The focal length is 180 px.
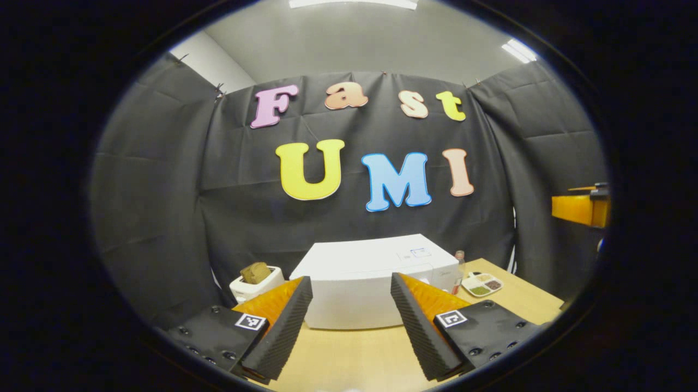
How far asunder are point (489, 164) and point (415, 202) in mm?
647

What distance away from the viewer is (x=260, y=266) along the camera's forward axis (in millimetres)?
545

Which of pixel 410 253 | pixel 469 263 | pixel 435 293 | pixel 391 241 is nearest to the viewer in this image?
pixel 435 293

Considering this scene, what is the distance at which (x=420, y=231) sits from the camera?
2.805ft

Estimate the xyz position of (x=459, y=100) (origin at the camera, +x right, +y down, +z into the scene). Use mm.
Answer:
(847, -849, 921)

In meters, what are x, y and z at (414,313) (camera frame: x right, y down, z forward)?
(0.039, 0.077, 0.076)

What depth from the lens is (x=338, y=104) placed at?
899mm

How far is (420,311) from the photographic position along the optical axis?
0.251ft

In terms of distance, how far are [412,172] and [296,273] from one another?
0.765 meters

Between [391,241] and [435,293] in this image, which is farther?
[391,241]

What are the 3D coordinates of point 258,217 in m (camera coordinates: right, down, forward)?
(-0.443, 0.104, 0.771)

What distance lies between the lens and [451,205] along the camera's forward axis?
853 millimetres

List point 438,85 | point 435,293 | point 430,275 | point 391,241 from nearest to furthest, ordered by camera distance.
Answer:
1. point 435,293
2. point 430,275
3. point 391,241
4. point 438,85

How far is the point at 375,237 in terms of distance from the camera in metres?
0.839

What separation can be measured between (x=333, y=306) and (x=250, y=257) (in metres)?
0.601

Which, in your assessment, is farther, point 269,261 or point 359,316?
point 269,261

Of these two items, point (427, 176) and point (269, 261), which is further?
point (427, 176)

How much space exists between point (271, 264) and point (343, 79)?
4.442ft

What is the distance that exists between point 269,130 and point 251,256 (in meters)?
0.783

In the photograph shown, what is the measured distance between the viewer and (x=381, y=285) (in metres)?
0.367

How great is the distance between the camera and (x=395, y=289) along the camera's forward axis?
0.124 m

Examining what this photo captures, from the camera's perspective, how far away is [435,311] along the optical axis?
72mm

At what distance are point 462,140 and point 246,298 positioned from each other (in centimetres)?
142.7
